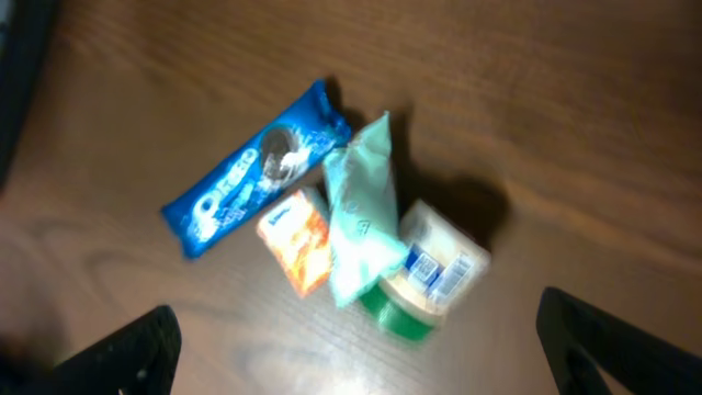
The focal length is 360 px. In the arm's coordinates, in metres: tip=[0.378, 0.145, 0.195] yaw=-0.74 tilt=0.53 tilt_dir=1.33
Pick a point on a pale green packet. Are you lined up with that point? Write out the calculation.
Pale green packet: at (369, 250)
Spot straight below the gripper: (406, 258)
Error right in the picture ≈ -0.023 m
Error up in the picture ≈ 0.005 m
Picture right, in the arm's axes = (cos(yaw), sin(yaw)) = (cos(-0.74), sin(-0.74)) = (0.738, -0.674)
Picture up, in the arm's axes = (-sin(yaw), cos(yaw)) = (0.674, 0.738)
Move = error right * picture right + error up * picture up = -0.023 * (0.738, -0.674) + 0.005 * (0.674, 0.738) = (-0.014, 0.019) m
Goal = tip + move = (0.378, 0.145) + (-0.014, 0.019) = (0.364, 0.164) m
Distance to move = sqrt((-0.014)^2 + 0.019^2) = 0.024 m
Lined up (within 0.02 m)? 0.024 >= 0.02, so no
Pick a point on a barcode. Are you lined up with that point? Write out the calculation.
Barcode: at (456, 270)
Spot straight below the gripper: (406, 258)
Error right in the picture ≈ 0.030 m
Error up in the picture ≈ -0.008 m
Picture right, in the arm's axes = (cos(yaw), sin(yaw)) = (cos(-0.74), sin(-0.74)) = (0.738, -0.674)
Picture up, in the arm's axes = (-sin(yaw), cos(yaw)) = (0.674, 0.738)
Move = error right * picture right + error up * picture up = 0.030 * (0.738, -0.674) + (-0.008) * (0.674, 0.738) = (0.017, -0.026) m
Goal = tip + move = (0.378, 0.145) + (0.017, -0.026) = (0.395, 0.119) m
Distance to move = sqrt(0.017^2 + (-0.026)^2) = 0.031 m
Lined up (within 0.02 m)? 0.031 >= 0.02, so no
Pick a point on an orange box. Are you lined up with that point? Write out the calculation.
Orange box: at (293, 225)
Spot straight below the gripper: (406, 258)
Error right in the picture ≈ -0.098 m
Error up in the picture ≈ 0.016 m
Picture right, in the arm's axes = (cos(yaw), sin(yaw)) = (cos(-0.74), sin(-0.74)) = (0.738, -0.674)
Picture up, in the arm's axes = (-sin(yaw), cos(yaw)) = (0.674, 0.738)
Move = error right * picture right + error up * picture up = -0.098 * (0.738, -0.674) + 0.016 * (0.674, 0.738) = (-0.062, 0.078) m
Goal = tip + move = (0.378, 0.145) + (-0.062, 0.078) = (0.316, 0.223) m
Distance to move = sqrt((-0.062)^2 + 0.078^2) = 0.100 m
Lined up (within 0.02 m)? 0.100 >= 0.02, so no
